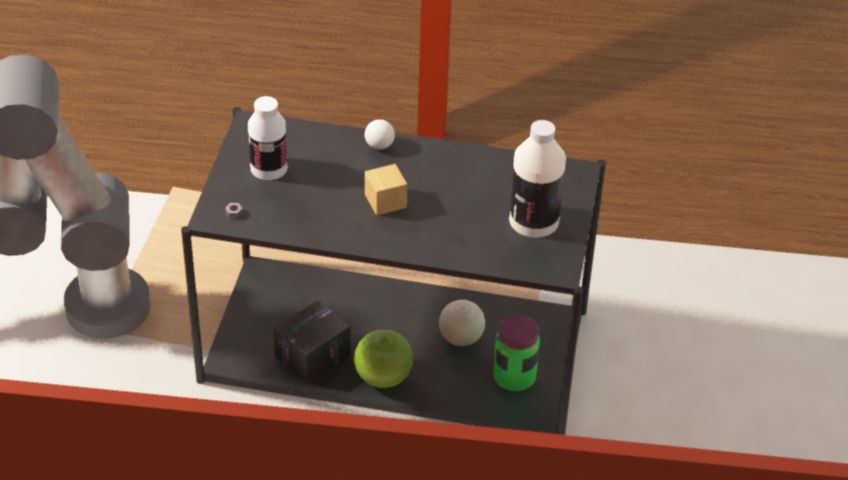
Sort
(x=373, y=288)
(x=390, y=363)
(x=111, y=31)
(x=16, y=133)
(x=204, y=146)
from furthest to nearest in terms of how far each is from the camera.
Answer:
(x=111, y=31) > (x=204, y=146) > (x=373, y=288) > (x=390, y=363) > (x=16, y=133)

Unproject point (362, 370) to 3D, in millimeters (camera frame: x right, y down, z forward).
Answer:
(-86, 183, 2420)

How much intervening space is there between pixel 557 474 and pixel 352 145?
0.65 metres

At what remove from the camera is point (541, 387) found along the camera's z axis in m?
2.46

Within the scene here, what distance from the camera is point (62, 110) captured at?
431.2cm

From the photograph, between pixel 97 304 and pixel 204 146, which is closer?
pixel 97 304

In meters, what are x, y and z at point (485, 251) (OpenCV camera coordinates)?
(0.080, 0.015, 2.248)

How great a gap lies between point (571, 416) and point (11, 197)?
0.84 meters

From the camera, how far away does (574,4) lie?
468.8 cm

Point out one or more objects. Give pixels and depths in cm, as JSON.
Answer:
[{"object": "bottle", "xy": [267, 140], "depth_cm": 228.9}]

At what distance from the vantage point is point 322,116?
4.32 meters

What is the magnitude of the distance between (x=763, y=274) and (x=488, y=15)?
83.45 inches

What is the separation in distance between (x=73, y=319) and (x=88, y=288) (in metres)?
0.06

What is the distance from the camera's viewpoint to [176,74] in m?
4.43

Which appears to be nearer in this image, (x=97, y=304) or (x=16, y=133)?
(x=16, y=133)

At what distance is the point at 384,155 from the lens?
238.0 cm

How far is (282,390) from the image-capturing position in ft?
8.04

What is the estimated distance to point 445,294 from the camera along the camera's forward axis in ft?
8.51
